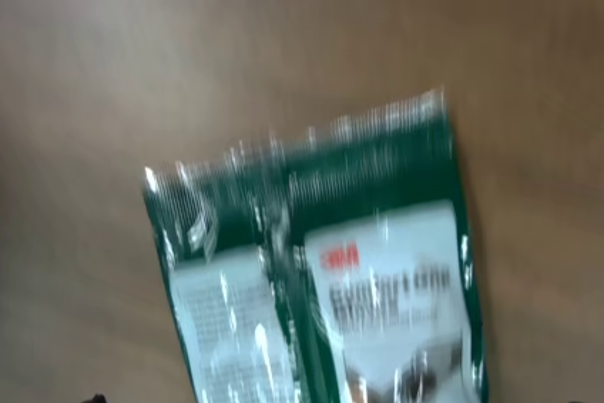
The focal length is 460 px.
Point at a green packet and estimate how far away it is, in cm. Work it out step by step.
Location: (315, 239)
Endpoints: (184, 352), (477, 300)
Apparent size = √((477 - 184)² + (352 - 300)²) = 298 px
Real size ≈ 12.9 cm
Distance = focal length · real size / apparent size = 460 · 12.9 / 298 = 19.9 cm
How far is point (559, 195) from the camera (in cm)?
18.7
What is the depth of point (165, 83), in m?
0.205
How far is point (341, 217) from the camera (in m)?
0.185
